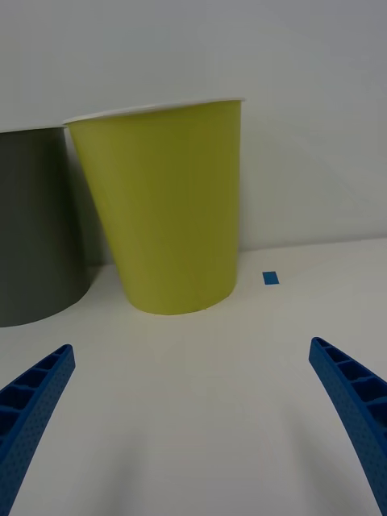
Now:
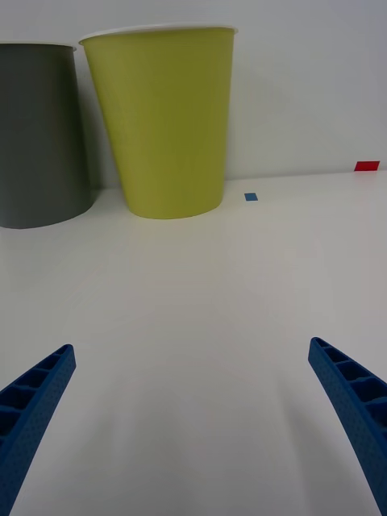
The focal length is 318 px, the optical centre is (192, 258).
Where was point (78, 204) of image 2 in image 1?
[71, 292]
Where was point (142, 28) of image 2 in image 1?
[130, 110]
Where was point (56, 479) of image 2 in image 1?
out of view
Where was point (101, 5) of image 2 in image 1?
[98, 80]
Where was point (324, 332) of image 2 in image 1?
out of view
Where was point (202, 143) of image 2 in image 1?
[209, 228]
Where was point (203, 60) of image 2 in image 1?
[205, 139]
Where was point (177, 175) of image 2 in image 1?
[180, 265]
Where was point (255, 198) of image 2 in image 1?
[276, 280]
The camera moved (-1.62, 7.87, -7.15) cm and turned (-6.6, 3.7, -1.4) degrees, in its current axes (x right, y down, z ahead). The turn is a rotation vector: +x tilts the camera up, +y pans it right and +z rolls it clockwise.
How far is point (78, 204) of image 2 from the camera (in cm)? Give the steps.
In image 1: (71, 292)
Lens distortion: small
Without the rotation = (71, 292) rotated by (6.6, -3.7, 1.4) degrees = (47, 252)
Disparity in y = 252 - 204 = 48 px
Pixels from centre = 252 - 258 = -6 px
Depth = (focal length * move down - pixels from centre * move ahead) / disparity = (318 * 7.87 - (-6) * (-7.15)) / 48 = (2502.66 - 42.9) / 48 = 2459.76 / 48 = 51.2 cm
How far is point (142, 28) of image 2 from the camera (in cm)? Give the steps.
In image 1: (130, 110)
Lens distortion: small
Without the rotation = (130, 110) rotated by (6.6, -3.7, 1.4) degrees = (108, 58)
Disparity in x = 108 - 142 = -34 px
Pixels from centre = 108 - 192 = -84 px
Depth = (focal length * move right - pixels from centre * move ahead) / disparity = (318 * (-1.62) - (-84) * (-7.15)) / (-34) = (-515.16 - 600.6) / (-34) = -1115.76 / (-34) = 32.8 cm
